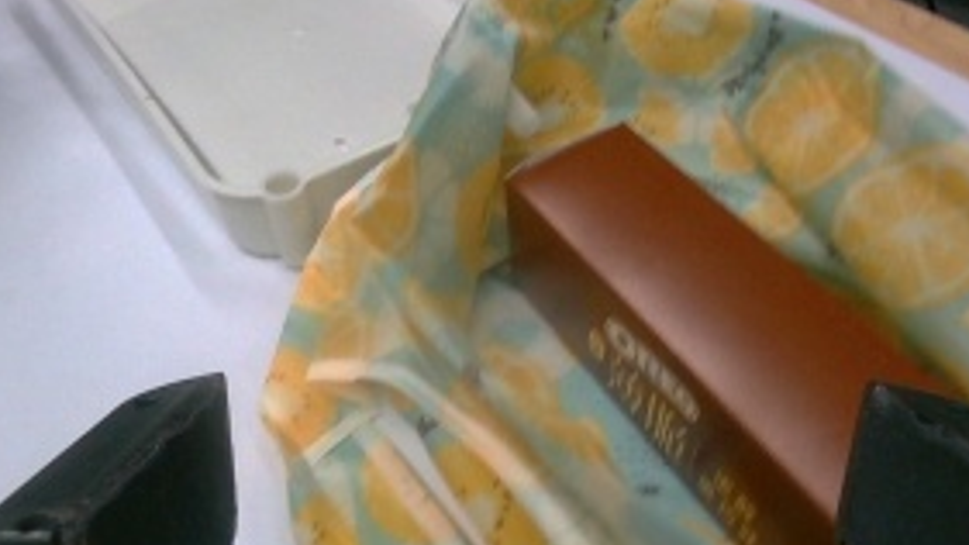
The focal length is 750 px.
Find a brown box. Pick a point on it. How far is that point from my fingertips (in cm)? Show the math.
Where the fingertips would meet: pixel (520, 425), depth ≈ 11.2 cm
Brown box: pixel (732, 357), depth ≈ 20.0 cm
Forward = object depth − fingertip depth = 20.0 − 11.2 = 8.8 cm
Right of the fingertips ≈ 6.4 cm
Down from the fingertips ≈ -1.3 cm
Distance = √(forward² + right² + down²) = √(8.8² + 6.4² + (-1.3)²) = 11.0 cm
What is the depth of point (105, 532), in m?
0.07
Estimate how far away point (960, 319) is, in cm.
20.3
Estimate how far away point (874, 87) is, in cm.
23.2
